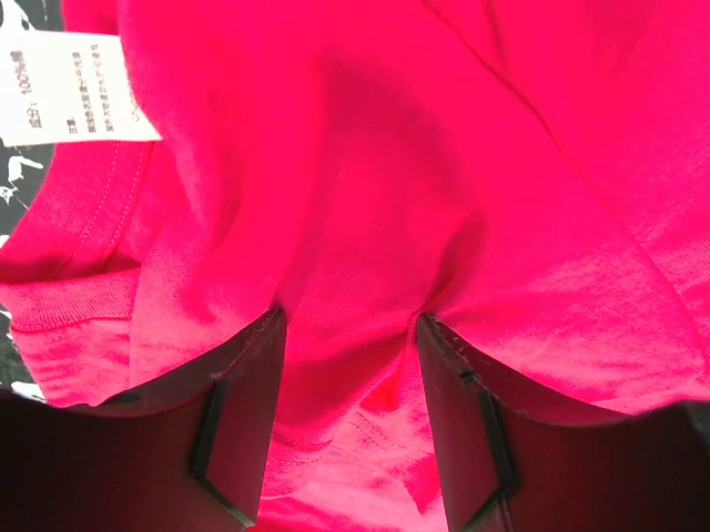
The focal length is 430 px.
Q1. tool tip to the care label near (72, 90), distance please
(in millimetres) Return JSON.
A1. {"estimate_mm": 109}

